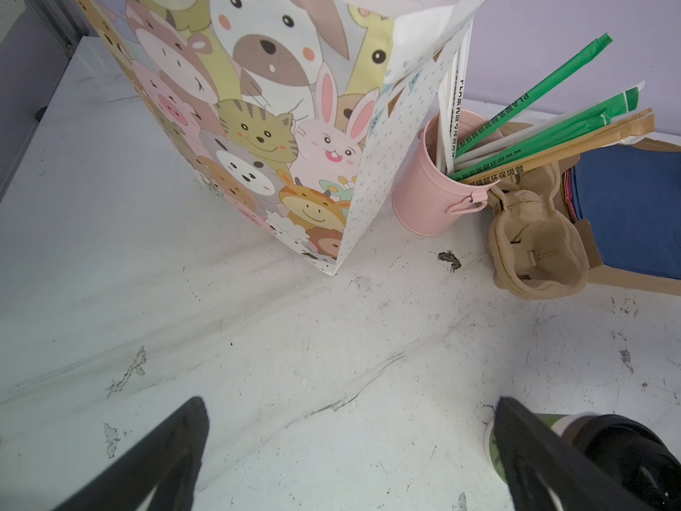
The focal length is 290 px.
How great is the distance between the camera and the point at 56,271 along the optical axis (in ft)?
1.04

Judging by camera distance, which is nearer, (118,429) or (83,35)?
(118,429)

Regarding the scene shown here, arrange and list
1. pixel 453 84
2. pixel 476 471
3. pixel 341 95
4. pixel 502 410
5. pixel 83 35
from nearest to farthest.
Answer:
pixel 502 410, pixel 341 95, pixel 453 84, pixel 476 471, pixel 83 35

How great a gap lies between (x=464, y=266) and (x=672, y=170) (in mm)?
376

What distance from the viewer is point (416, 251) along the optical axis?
371 millimetres

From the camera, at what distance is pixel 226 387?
0.30 metres

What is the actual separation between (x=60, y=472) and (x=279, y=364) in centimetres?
19.8

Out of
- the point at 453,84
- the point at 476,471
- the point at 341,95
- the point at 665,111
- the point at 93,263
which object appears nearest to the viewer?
the point at 341,95

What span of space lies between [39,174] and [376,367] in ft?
1.44

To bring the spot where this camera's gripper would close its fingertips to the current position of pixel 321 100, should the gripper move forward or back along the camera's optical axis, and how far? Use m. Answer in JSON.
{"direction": "forward", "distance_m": 0.042}

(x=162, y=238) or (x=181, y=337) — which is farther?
(x=162, y=238)

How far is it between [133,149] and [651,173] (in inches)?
28.77

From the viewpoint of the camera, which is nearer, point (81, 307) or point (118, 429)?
point (118, 429)

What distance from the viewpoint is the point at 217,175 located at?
26.9cm

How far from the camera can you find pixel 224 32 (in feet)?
0.41

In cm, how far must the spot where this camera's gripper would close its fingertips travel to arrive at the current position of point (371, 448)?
24.2

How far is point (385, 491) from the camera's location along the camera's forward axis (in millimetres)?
283

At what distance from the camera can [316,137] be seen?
15.8cm

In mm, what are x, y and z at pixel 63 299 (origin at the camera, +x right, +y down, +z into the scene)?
(-283, 42, 310)

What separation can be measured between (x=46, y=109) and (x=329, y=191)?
1.436ft

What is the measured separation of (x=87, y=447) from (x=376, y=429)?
267 mm

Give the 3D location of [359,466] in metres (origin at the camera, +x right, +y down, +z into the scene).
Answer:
(0.020, 0.196, 0.288)

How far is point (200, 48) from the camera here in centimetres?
13.7

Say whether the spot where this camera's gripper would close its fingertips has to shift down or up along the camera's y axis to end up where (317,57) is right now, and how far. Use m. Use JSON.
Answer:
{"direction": "up", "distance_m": 0.126}

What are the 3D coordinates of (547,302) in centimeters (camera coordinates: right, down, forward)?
(27.6, 5.8, 36.8)

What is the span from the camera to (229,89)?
0.15 meters

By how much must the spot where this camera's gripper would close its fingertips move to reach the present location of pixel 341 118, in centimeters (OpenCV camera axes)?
(-0.3, -11.2, 4.5)
